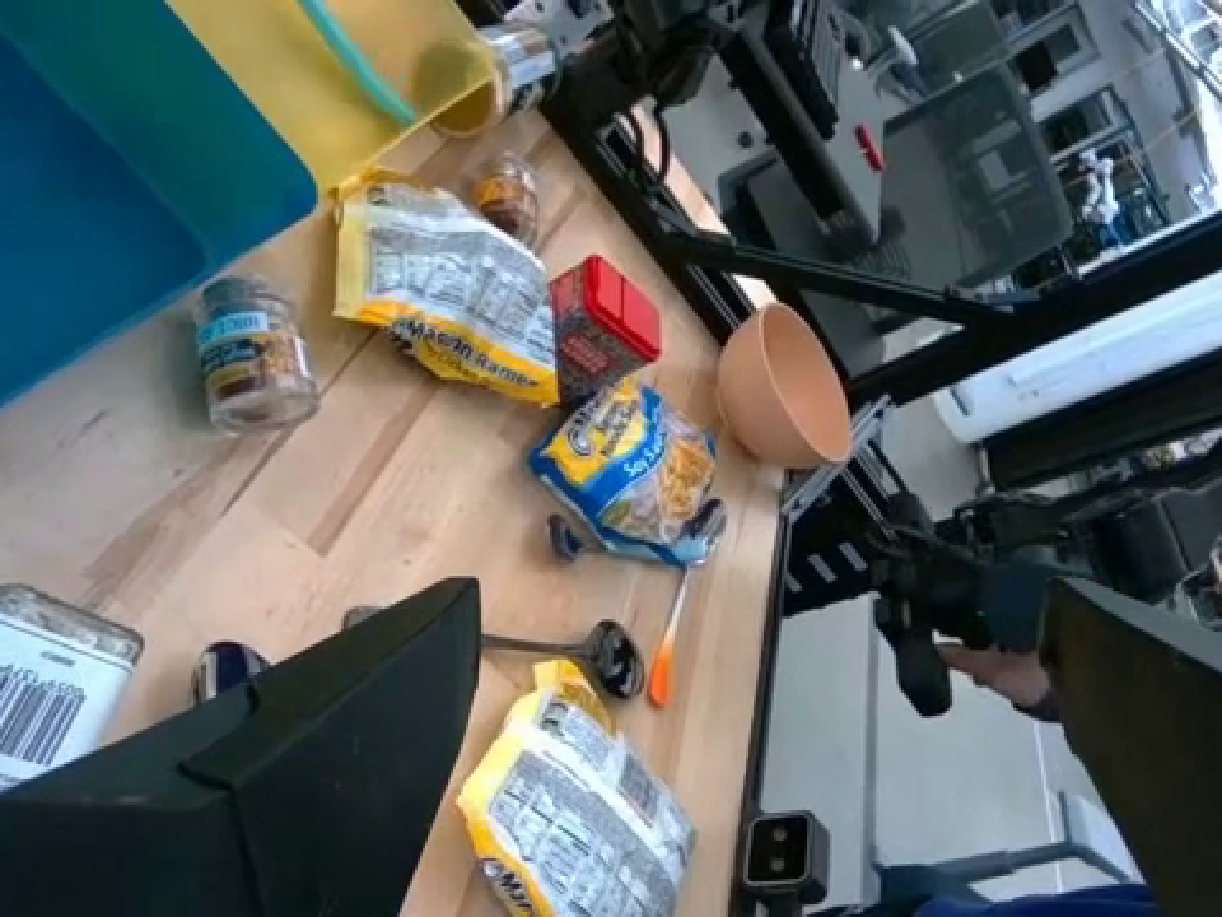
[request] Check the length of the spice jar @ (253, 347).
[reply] 2.4 inches
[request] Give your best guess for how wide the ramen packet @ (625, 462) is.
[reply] 4.1 inches
